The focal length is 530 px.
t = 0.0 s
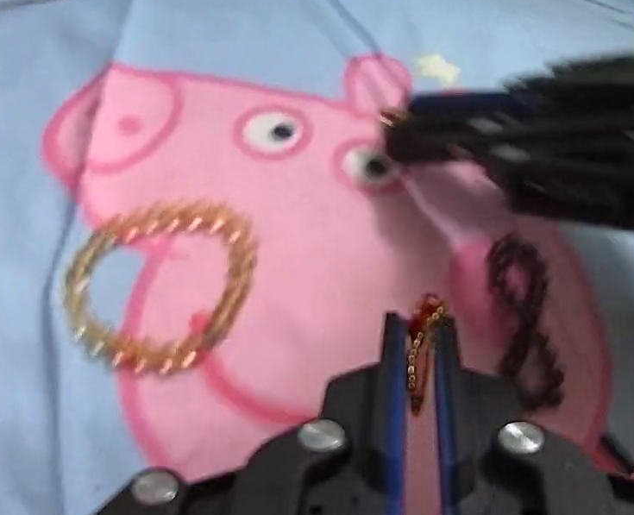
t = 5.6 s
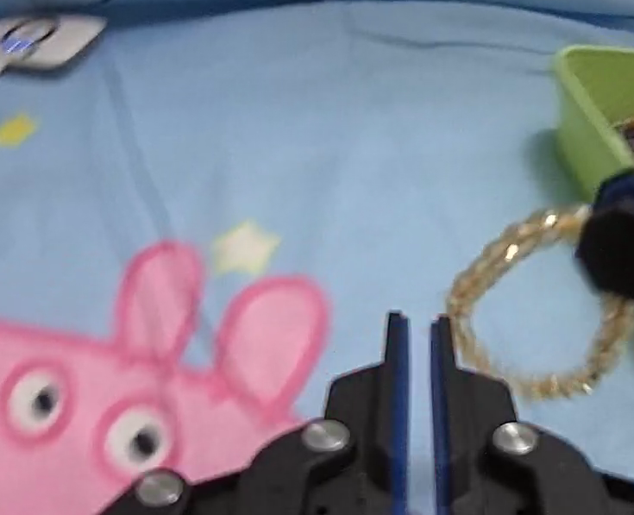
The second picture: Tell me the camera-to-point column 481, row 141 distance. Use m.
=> ~0.27 meters
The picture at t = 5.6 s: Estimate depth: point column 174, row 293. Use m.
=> ~0.21 meters
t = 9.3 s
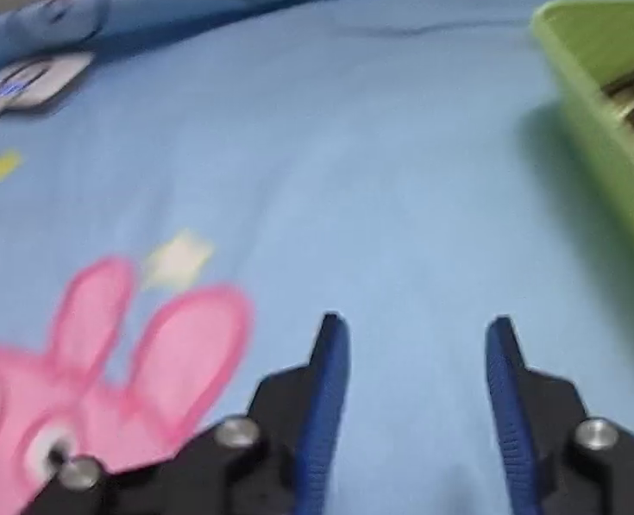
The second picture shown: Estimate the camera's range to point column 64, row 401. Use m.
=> ~0.18 meters
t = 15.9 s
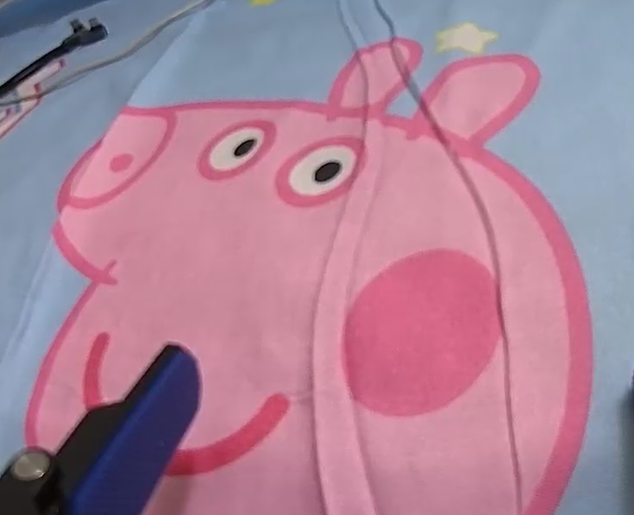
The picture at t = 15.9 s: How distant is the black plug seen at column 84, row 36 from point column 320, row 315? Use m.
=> ~0.35 meters
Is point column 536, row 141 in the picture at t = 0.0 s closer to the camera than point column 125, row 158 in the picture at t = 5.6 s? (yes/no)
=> yes
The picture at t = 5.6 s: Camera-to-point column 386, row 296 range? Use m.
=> ~0.21 meters
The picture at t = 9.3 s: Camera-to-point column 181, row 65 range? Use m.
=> ~0.30 meters
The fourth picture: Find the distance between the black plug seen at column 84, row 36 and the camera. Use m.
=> ~0.37 meters
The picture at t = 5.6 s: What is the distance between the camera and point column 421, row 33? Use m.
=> ~0.32 meters
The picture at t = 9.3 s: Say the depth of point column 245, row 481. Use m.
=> ~0.08 meters
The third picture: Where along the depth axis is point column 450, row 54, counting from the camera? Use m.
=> ~0.28 meters
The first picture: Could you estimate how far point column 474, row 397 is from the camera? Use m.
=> ~0.09 meters
